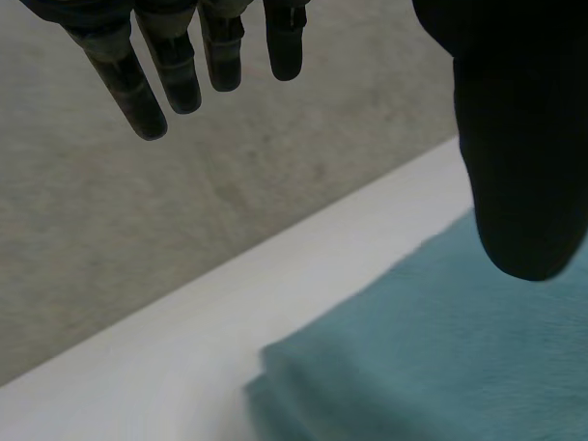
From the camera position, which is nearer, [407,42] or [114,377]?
[114,377]

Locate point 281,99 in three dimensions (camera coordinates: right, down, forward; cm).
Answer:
(-2.3, -22.1, 69.4)

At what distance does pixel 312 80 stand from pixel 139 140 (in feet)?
1.095

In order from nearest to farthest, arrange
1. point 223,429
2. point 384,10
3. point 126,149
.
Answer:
point 223,429
point 126,149
point 384,10

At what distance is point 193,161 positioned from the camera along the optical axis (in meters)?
0.634

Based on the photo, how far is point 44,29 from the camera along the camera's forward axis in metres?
0.535

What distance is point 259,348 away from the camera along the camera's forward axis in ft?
1.442

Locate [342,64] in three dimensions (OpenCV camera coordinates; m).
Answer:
(0.095, -0.309, 0.745)

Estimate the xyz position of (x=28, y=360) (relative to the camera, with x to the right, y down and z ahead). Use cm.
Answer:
(-38.4, 20.3, 54.6)

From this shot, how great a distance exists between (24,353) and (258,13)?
65.6 cm

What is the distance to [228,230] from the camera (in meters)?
0.666

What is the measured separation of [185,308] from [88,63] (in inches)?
15.40

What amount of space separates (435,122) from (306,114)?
0.332 meters

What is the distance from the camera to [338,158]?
0.753 meters

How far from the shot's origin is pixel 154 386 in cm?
42.8

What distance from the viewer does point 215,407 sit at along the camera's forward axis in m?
0.379

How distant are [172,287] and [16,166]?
281mm

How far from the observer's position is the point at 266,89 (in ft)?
2.234

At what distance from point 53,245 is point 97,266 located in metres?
0.066

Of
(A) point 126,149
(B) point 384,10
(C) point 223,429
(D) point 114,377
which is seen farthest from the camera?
(B) point 384,10

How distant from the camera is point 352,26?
0.751 m

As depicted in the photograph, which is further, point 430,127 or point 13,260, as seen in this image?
point 430,127
